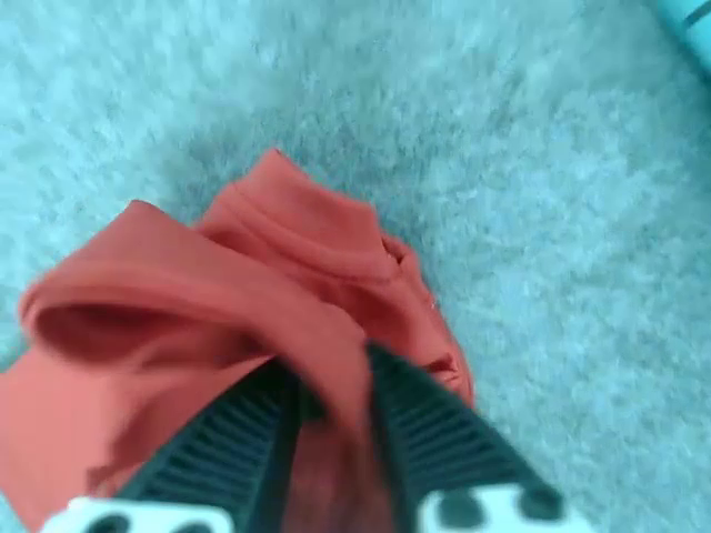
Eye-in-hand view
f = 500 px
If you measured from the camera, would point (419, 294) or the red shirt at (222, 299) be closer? the red shirt at (222, 299)
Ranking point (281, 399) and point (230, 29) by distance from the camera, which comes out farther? point (230, 29)
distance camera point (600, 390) roughly 0.180 meters
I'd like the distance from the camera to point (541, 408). roughly 0.181 meters
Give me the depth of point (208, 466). roughly 0.087 meters
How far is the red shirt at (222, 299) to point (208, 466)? roughly 0.035 meters
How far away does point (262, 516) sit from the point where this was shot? roughly 0.085 meters
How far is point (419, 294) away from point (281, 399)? roughly 0.067 meters
